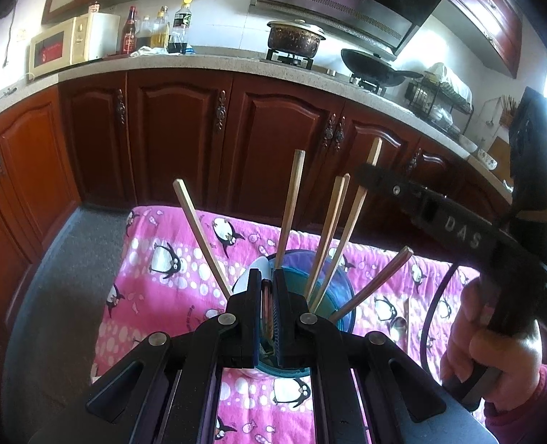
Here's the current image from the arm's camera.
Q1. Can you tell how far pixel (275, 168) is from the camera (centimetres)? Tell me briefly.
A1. 86.7 centimetres from the camera.

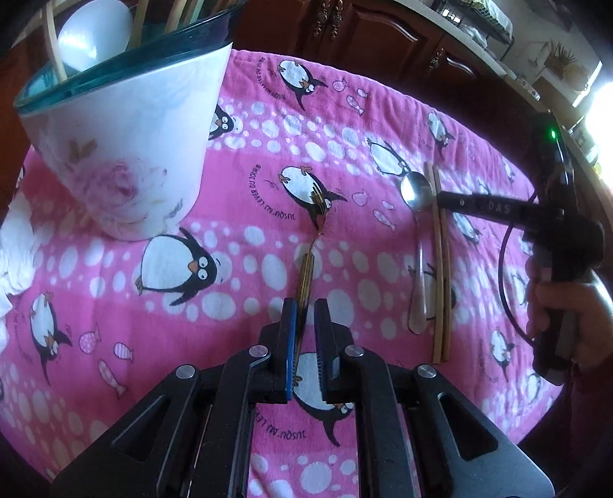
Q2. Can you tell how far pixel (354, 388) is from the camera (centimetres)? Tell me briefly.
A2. 6.5 centimetres from the camera.

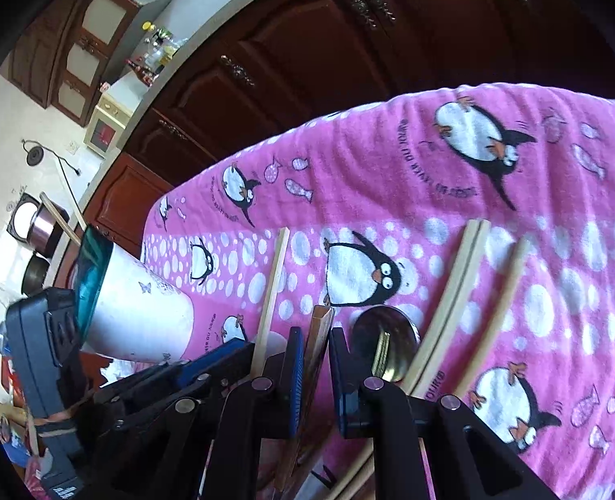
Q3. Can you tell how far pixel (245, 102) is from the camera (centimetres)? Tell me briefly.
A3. 70.2 centimetres from the camera.

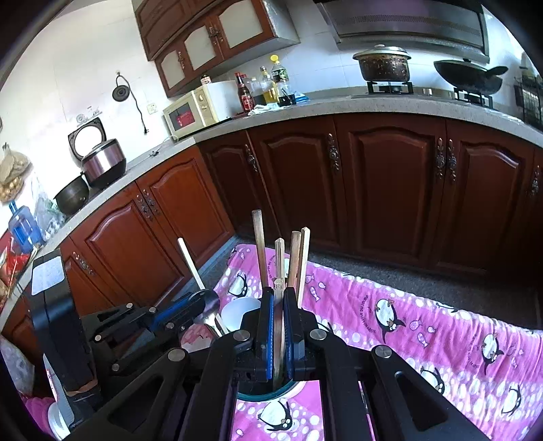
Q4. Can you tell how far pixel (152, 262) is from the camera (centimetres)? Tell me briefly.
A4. 97.0 centimetres from the camera.

